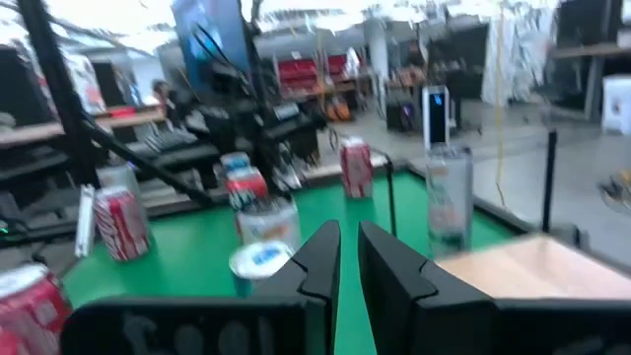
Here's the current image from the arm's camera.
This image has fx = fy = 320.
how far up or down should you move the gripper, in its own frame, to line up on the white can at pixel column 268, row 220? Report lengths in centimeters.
down 7.7 cm
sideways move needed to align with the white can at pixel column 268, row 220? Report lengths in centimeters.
left 5.7 cm
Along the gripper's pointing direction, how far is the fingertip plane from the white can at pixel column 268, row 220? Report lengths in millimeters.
156 mm
